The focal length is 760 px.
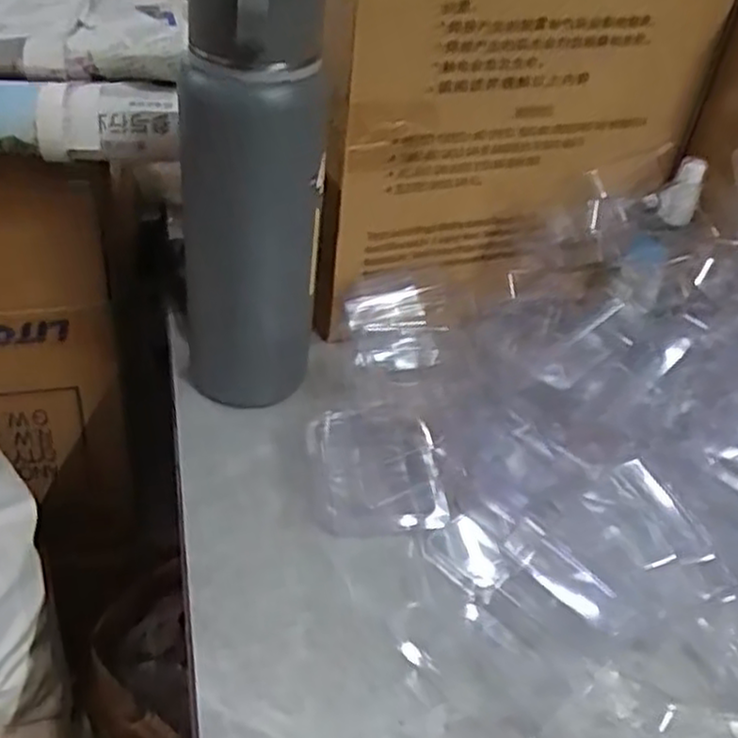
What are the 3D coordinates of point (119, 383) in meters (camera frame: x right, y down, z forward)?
(-0.228, 0.013, 0.675)

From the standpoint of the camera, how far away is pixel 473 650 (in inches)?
15.21

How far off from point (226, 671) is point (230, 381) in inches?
8.21

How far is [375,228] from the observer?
1.759 feet

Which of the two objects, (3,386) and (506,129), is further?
(3,386)

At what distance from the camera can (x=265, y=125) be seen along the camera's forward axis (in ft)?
1.321

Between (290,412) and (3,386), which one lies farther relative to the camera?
(3,386)

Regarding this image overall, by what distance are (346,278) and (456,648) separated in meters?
0.271

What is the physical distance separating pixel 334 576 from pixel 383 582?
27mm

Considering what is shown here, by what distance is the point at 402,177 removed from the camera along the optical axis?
1.699 ft

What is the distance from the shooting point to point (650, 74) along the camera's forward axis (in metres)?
0.548

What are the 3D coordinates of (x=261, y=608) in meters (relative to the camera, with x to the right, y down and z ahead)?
(-0.057, 0.126, 0.391)

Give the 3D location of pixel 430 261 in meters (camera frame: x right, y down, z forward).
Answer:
(0.046, -0.081, 0.575)

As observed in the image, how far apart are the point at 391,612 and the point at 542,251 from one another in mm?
319

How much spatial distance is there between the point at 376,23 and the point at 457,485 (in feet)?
0.902

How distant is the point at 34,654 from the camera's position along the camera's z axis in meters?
0.599

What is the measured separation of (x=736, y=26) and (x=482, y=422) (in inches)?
13.12

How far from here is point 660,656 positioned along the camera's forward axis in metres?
0.389

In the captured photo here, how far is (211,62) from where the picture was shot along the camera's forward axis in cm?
38.0

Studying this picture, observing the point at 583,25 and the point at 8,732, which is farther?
the point at 8,732

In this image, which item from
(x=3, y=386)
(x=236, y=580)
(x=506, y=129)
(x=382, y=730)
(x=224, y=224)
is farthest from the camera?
(x=3, y=386)

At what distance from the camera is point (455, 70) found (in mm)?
485

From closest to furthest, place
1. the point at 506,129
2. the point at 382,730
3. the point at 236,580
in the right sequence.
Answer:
the point at 382,730
the point at 236,580
the point at 506,129
